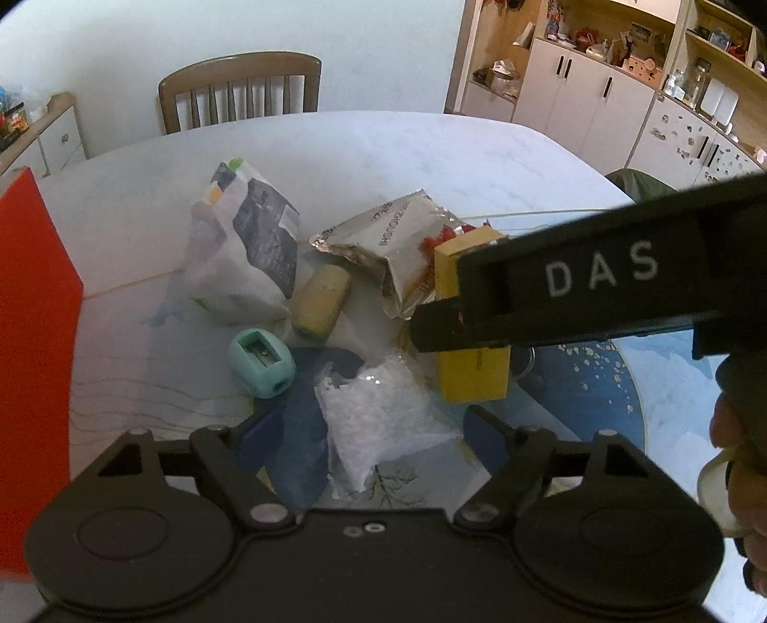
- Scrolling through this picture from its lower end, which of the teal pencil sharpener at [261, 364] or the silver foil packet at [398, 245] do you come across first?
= the teal pencil sharpener
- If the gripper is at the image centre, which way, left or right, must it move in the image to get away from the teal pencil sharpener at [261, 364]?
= right
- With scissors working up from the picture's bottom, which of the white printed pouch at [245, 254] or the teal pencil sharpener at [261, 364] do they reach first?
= the teal pencil sharpener
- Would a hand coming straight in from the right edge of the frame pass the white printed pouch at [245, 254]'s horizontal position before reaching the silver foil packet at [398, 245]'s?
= no
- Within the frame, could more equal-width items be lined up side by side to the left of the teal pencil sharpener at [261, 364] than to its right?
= no
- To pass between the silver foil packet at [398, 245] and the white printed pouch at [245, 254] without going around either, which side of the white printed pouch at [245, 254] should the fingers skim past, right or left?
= right
